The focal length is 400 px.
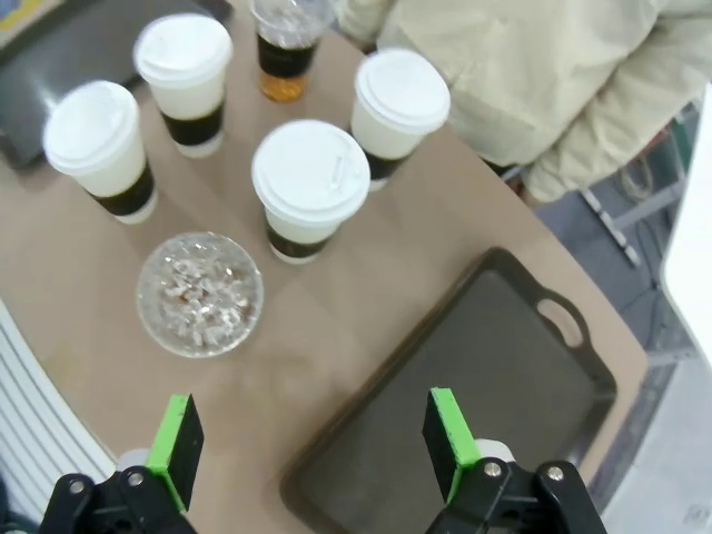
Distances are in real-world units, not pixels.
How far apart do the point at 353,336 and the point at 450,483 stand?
0.339m

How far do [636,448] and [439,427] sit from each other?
1902mm

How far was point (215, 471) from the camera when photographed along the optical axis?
1.207 feet

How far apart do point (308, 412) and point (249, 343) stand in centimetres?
9.5

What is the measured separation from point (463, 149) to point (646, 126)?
27.0 centimetres

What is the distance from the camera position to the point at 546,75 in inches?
16.70

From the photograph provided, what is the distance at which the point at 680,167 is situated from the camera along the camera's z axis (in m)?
1.995

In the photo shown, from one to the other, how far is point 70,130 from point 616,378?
0.728 m

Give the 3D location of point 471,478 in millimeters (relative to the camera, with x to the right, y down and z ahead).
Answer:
(27, 48, 84)

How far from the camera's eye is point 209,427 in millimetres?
379

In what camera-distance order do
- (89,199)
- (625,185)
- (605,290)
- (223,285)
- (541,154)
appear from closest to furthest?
1. (223,285)
2. (89,199)
3. (541,154)
4. (605,290)
5. (625,185)

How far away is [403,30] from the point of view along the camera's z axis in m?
0.504

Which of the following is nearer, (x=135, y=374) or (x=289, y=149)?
(x=289, y=149)

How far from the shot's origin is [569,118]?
19.08 inches

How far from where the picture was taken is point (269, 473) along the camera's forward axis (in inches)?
14.95

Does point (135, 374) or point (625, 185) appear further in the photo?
point (625, 185)

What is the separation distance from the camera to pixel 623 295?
1.677 metres

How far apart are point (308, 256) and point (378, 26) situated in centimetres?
42.7

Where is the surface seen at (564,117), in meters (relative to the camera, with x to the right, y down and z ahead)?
(0.290, -0.222, 0.479)

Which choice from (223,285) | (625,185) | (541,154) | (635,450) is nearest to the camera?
(223,285)

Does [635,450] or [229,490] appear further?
[635,450]

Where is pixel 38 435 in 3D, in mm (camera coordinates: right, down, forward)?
(-479, 239, 436)

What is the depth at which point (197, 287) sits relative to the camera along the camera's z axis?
0.259m
